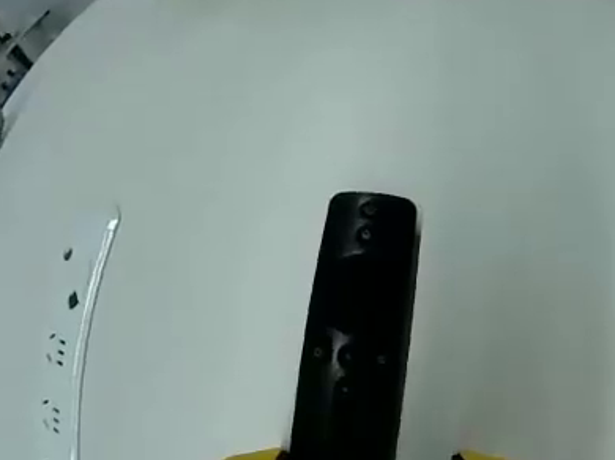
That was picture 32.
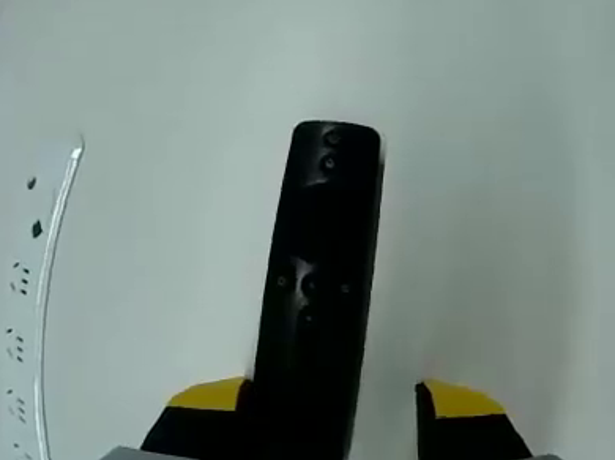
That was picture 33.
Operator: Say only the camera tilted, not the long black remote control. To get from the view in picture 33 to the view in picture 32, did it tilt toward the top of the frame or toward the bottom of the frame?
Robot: Toward the top of the frame.
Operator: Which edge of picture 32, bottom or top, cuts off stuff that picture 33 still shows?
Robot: Bottom.
